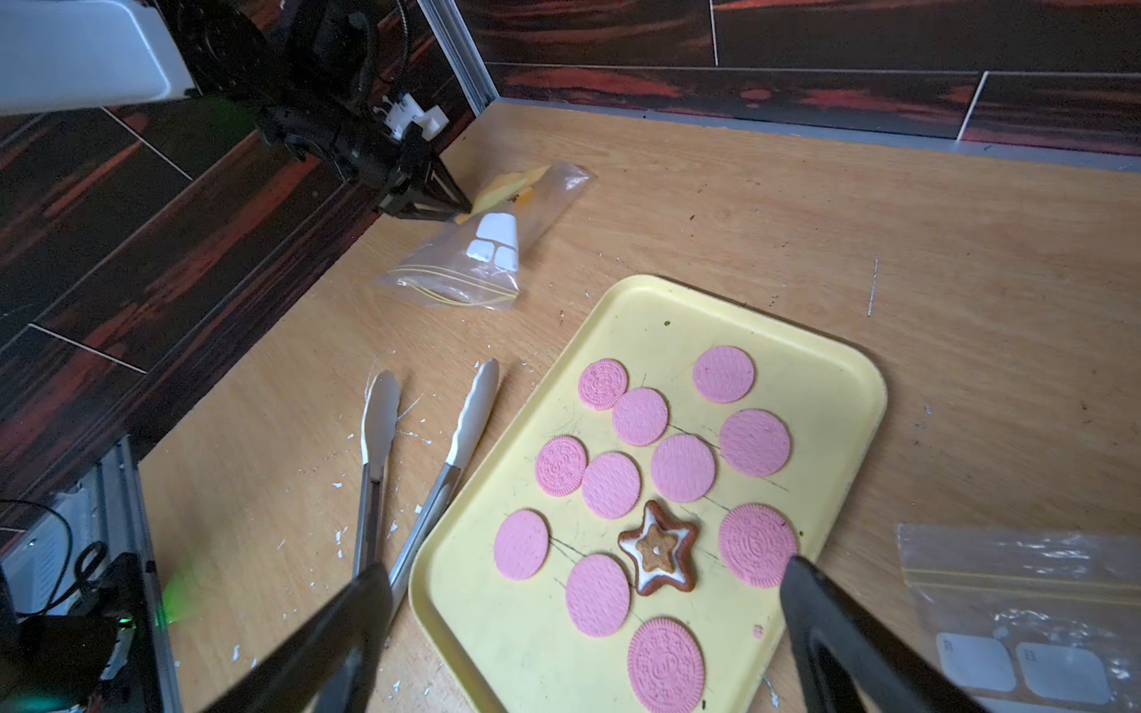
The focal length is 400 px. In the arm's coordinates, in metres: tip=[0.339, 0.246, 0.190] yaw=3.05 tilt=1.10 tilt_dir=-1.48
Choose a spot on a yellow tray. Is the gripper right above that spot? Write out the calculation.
Yellow tray: at (680, 308)
Spot straight below the gripper: (679, 624)
Gap right in the image ≈ 0.030 m
Gap up in the image ≈ 0.213 m
Image right, in the arm's axes = (cos(yaw), sin(yaw)) = (cos(3.05), sin(3.05)) = (-0.996, 0.091)
Image up, in the arm's axes = (-sin(yaw), cos(yaw)) = (-0.091, -0.996)
Move = gap right * image right + gap up * image up = 0.030 * (-0.996, 0.091) + 0.213 * (-0.091, -0.996) = (-0.049, -0.209) m
Target = tip + move = (0.339, 0.246) + (-0.049, -0.209) = (0.290, 0.037) m
Length of the move = sqrt((-0.049)^2 + (-0.209)^2) = 0.215 m
Lined up (within 0.02 m)? 0.215 >= 0.02, so no
